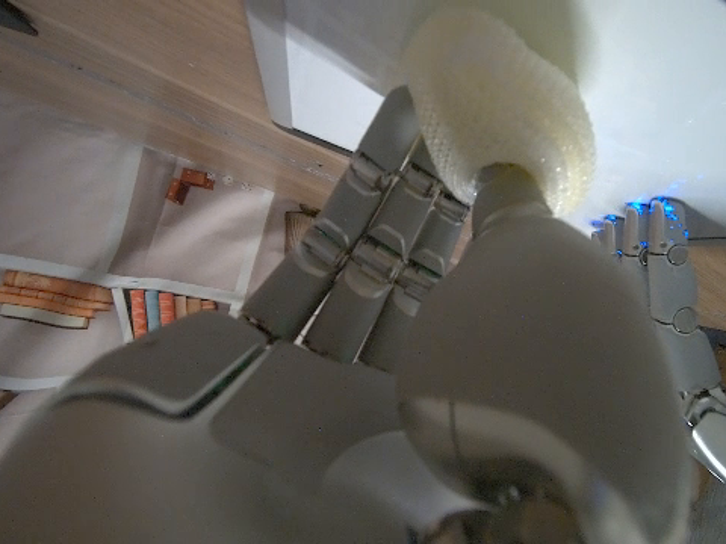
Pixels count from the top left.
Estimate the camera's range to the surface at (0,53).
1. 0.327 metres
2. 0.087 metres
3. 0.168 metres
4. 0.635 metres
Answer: 1.
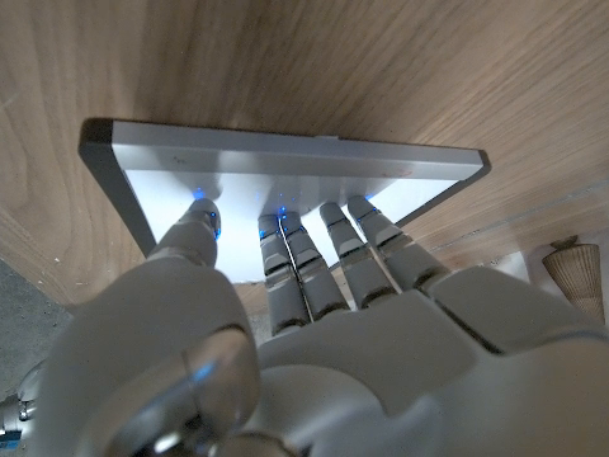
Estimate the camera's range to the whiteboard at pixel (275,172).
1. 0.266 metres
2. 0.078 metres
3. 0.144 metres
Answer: 3.
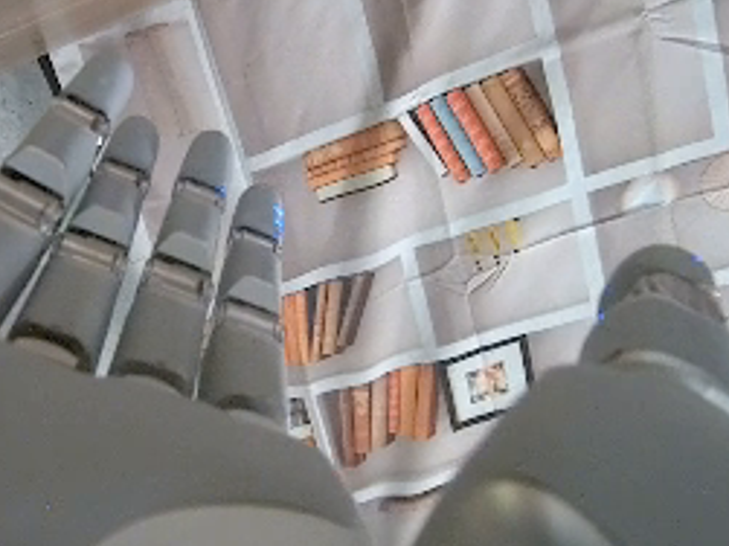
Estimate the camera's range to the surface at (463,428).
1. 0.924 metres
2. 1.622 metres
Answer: 1.
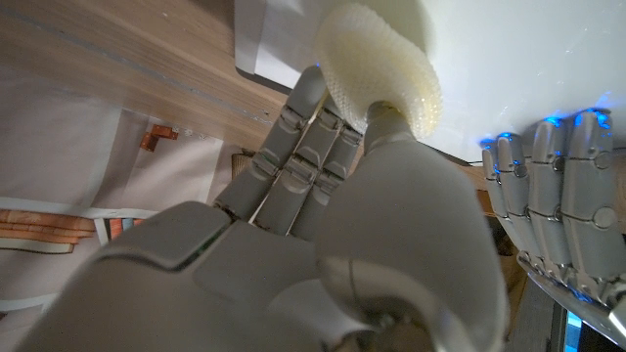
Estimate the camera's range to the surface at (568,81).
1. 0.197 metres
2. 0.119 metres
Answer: 2.
